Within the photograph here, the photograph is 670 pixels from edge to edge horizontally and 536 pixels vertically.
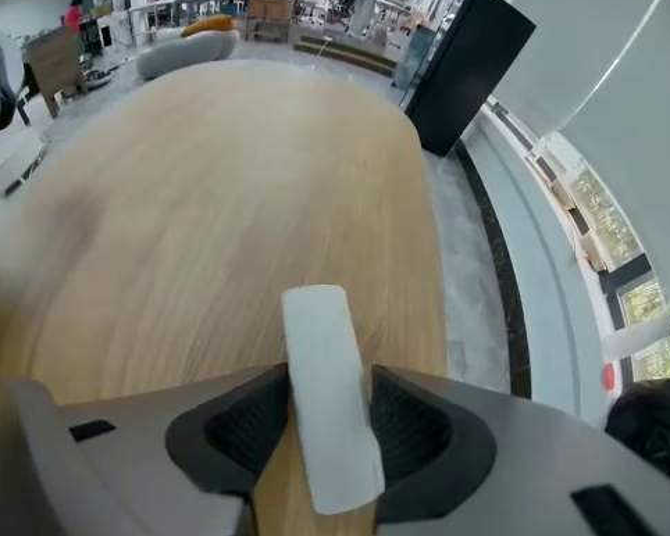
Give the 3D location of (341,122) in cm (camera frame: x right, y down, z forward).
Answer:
(0.9, -19.7, 25.1)

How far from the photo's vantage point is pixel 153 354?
0.090 metres

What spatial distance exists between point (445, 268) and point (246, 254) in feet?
2.724

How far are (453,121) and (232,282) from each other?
4.879 feet

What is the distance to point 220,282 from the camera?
12.0 centimetres

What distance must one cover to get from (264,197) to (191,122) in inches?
6.18

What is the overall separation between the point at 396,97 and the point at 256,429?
251.7 cm

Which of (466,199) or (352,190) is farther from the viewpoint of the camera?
(466,199)

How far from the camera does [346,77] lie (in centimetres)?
168.7

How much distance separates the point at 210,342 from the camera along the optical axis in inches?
4.09

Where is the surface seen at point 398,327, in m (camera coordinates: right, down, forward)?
(0.044, 0.041, 0.139)

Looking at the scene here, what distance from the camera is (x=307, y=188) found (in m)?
0.175

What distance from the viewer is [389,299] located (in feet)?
0.482

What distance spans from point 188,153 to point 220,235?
0.109m

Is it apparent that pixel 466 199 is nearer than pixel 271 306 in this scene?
No

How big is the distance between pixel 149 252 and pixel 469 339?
87.6cm

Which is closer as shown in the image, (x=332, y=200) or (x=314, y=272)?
(x=314, y=272)

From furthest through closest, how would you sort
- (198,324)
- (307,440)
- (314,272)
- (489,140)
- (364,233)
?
1. (489,140)
2. (364,233)
3. (314,272)
4. (198,324)
5. (307,440)

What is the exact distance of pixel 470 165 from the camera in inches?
47.37

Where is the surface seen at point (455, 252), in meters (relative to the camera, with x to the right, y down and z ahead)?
(0.531, -0.070, 0.852)

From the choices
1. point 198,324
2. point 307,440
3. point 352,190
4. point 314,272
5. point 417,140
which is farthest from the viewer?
point 417,140

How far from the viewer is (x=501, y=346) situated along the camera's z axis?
2.258ft

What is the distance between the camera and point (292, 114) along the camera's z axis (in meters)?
0.232
